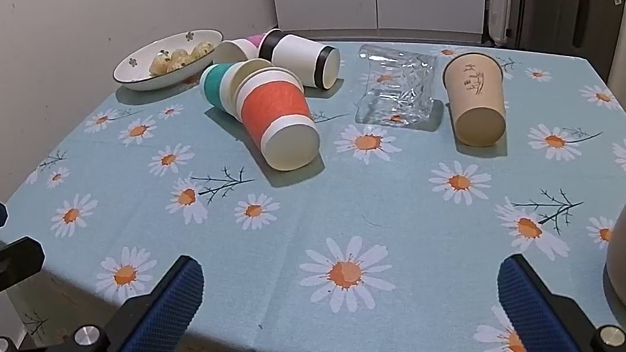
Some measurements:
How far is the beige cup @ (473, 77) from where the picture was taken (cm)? 34.7
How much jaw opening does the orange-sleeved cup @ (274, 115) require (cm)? 6.2
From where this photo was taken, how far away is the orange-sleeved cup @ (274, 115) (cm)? 32.1
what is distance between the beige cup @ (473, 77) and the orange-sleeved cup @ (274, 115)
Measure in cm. 19.7
